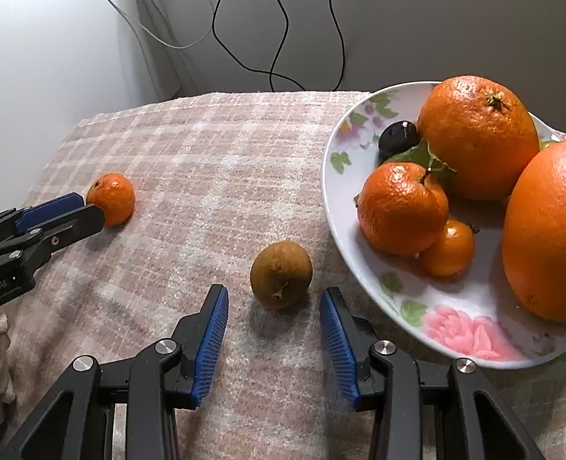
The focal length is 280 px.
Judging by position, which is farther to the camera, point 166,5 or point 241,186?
point 166,5

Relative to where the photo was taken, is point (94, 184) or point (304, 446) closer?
point (304, 446)

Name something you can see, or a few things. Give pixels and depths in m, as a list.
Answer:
- small brown fruit [281, 274]: 0.118 m
- white flowered plate [475, 336]: 0.082 m

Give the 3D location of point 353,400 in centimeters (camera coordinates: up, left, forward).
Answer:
(-4.7, -2.0, 6.7)

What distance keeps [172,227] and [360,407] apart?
15.2cm

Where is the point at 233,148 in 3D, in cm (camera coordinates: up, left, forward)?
(6.1, 3.7, 20.4)

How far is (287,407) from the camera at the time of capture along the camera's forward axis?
0.350ft

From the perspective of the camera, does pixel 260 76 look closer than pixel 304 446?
No

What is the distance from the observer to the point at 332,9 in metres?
0.36

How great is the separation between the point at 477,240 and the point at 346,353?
101mm

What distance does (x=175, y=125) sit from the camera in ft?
0.79

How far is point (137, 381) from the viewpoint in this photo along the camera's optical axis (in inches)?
2.36

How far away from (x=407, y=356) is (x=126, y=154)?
0.27 meters

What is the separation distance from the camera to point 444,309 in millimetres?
95

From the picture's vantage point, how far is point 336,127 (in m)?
0.14

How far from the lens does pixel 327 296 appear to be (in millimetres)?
113

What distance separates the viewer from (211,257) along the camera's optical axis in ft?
0.51

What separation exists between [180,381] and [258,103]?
22.6 centimetres
